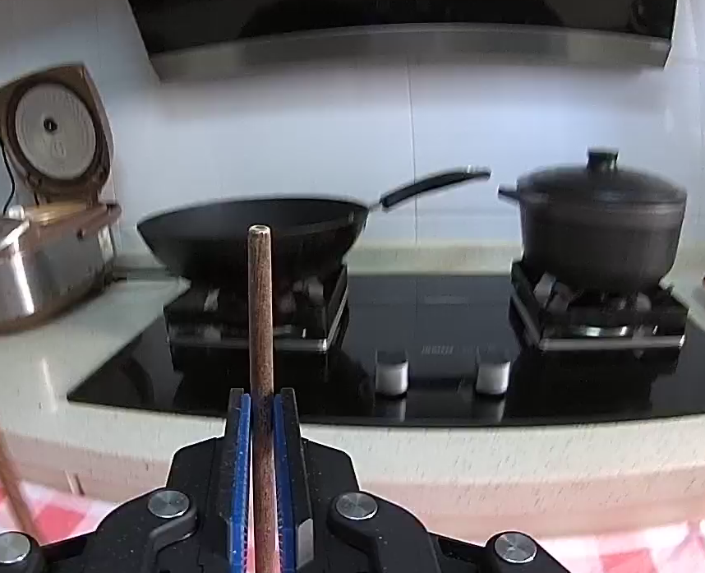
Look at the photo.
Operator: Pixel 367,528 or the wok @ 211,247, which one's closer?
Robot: pixel 367,528
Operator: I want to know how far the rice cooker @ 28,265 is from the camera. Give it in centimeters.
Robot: 65.6
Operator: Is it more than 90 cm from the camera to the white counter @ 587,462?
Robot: no
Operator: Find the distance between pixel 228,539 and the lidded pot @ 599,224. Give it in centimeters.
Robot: 54.6
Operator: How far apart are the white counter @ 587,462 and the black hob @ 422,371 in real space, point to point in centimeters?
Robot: 21.4
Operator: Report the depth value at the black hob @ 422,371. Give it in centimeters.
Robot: 54.4
